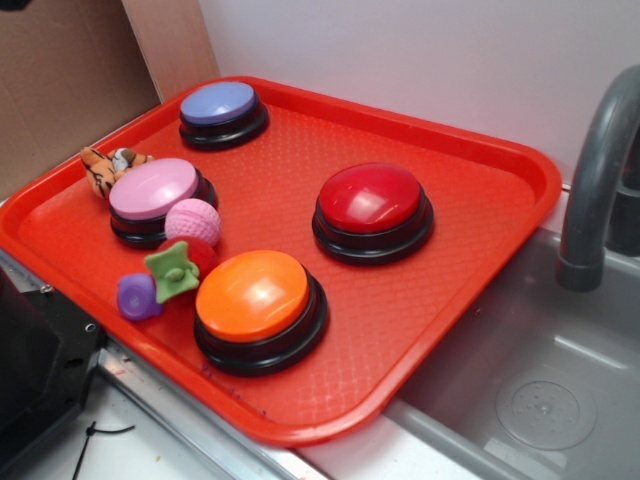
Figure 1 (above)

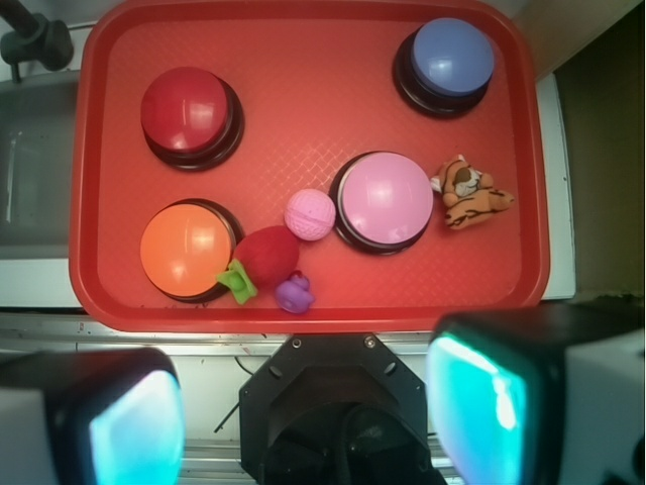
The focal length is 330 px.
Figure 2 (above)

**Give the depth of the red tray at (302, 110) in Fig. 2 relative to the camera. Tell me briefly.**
The red tray at (302, 110) in Fig. 2 sits about 11.6 inches away.

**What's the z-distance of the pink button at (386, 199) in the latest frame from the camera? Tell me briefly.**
I'd say 10.0 inches.

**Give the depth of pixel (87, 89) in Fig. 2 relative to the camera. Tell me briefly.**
11.2 inches.

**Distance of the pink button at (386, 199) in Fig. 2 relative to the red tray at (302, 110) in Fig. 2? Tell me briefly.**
About 4.5 inches apart.

